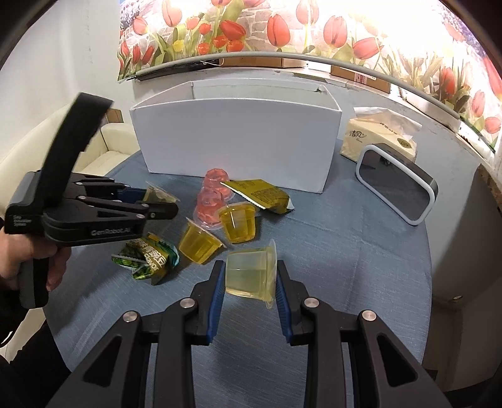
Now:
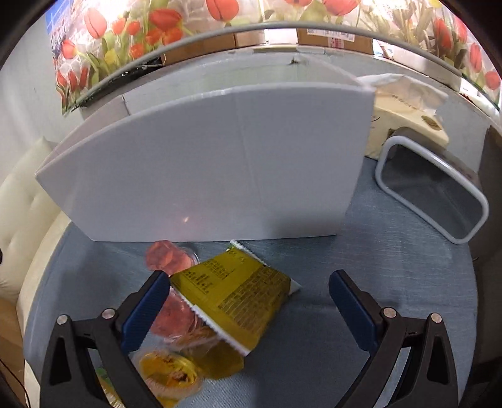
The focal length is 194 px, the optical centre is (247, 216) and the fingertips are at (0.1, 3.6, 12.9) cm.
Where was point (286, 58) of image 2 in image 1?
[313, 86]
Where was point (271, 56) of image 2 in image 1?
[304, 83]
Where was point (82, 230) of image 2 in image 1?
[145, 159]
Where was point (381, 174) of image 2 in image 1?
[358, 170]
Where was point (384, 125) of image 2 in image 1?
[368, 141]
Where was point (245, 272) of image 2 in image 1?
[266, 186]
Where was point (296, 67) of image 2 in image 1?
[318, 94]
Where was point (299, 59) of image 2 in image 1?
[321, 89]
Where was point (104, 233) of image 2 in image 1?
[162, 163]
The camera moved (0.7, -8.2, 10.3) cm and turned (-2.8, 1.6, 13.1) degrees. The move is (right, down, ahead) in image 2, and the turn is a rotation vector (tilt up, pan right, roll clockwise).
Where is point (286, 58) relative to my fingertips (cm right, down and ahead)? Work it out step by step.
In image 1: (313, 86)
Lens distortion: too large to triangulate
Estimated depth ≈ 18.9 cm
Right of the camera ≈ 5.2 cm
Down from the camera ≈ -21.1 cm
Offset = (right, down, depth) - fingertips = (5.2, -21.1, 18.9) - (0.1, 3.6, 12.9) = (5.1, -24.7, 6.0) cm
Would the fingertips close on that exact spot? no
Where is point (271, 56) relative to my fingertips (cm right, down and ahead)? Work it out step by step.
In image 1: (304, 83)
Lens distortion: too large to triangulate
Estimated depth ≈ 19.0 cm
Right of the camera ≈ 3.2 cm
Down from the camera ≈ -21.2 cm
Offset = (right, down, depth) - fingertips = (3.2, -21.2, 19.0) - (0.1, 3.6, 12.9) = (3.1, -24.8, 6.1) cm
Would the fingertips close on that exact spot? no
